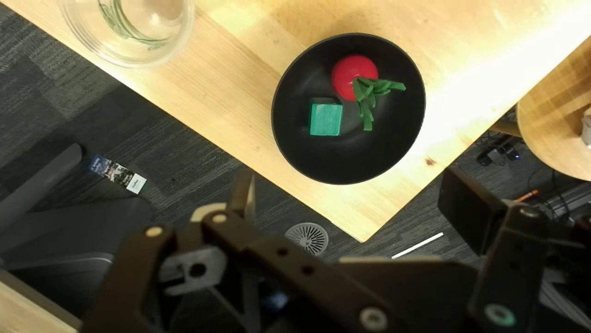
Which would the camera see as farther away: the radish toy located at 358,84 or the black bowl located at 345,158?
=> black bowl
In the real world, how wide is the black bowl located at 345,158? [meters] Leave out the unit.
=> 0.170
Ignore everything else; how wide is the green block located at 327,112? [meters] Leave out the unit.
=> 0.036
